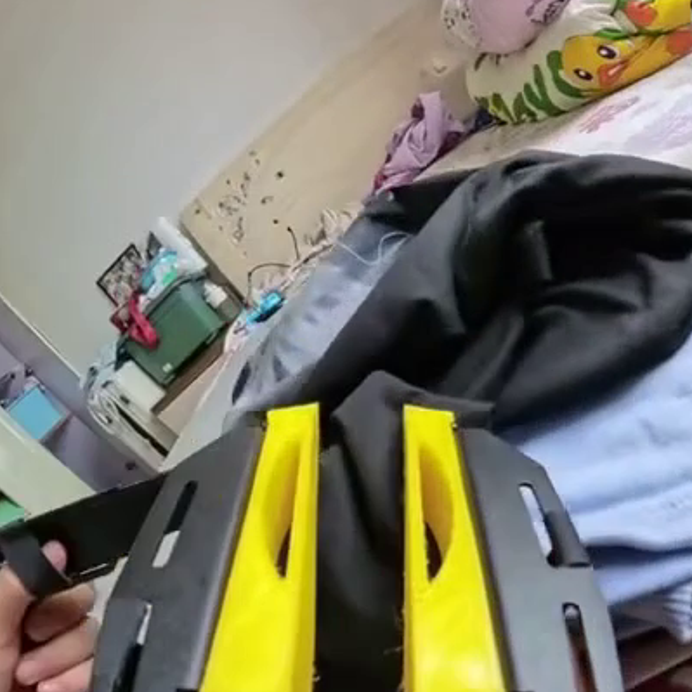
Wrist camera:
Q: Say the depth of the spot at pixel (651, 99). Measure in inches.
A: 29.4 inches.
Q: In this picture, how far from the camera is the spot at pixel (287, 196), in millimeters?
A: 2703 millimeters.
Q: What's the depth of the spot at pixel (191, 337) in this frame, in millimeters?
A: 2705 millimeters.
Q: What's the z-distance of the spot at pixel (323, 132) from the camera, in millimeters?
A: 2599 millimeters.
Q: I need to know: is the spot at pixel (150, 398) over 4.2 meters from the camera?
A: No.
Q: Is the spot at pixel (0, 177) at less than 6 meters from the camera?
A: Yes.
